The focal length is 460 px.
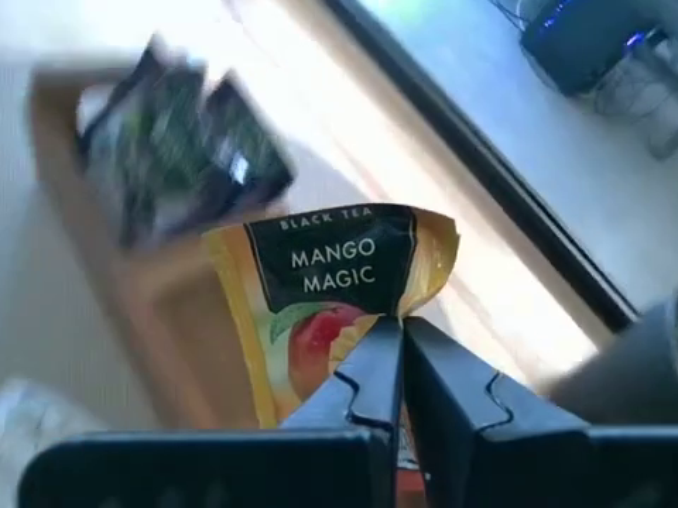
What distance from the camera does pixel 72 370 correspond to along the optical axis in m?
0.19

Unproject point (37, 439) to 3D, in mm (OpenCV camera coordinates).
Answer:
(-109, 68, 172)

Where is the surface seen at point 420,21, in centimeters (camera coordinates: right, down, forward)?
(39.5, -112.4, 218.8)

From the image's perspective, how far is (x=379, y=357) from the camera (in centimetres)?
8.0

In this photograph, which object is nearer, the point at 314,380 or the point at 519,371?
the point at 314,380

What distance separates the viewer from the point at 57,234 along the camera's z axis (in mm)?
216

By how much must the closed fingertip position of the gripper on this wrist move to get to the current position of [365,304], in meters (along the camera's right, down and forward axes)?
(-0.011, -0.007, 0.002)

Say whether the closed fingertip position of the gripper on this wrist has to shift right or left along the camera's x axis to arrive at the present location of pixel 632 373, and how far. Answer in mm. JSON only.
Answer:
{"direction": "right", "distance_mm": 123}

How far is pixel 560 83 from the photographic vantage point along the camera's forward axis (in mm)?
2458

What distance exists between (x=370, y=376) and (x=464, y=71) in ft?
7.56

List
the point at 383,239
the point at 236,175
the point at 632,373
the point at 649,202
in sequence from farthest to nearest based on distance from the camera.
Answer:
the point at 649,202 → the point at 632,373 → the point at 236,175 → the point at 383,239

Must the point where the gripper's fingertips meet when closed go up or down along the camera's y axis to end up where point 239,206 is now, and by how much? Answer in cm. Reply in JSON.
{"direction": "up", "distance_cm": 3.8}

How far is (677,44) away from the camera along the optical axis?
2.17 metres

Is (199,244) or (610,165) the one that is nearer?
(199,244)

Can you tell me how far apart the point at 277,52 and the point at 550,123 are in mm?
2211

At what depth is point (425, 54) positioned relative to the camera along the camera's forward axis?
205.9 centimetres

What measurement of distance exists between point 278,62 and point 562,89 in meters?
2.59

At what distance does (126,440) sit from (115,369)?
0.602ft

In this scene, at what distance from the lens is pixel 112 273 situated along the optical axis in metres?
0.19

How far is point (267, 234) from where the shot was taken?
116 mm

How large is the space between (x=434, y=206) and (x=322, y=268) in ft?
0.75

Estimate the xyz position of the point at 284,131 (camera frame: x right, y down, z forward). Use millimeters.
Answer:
(-35, -81, 305)

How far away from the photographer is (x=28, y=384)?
0.18 meters

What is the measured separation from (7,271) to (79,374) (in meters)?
0.06

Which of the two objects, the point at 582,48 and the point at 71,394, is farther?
the point at 582,48

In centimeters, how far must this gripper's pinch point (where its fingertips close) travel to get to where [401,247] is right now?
2.0

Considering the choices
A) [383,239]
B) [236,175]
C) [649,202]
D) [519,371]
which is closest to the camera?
[383,239]
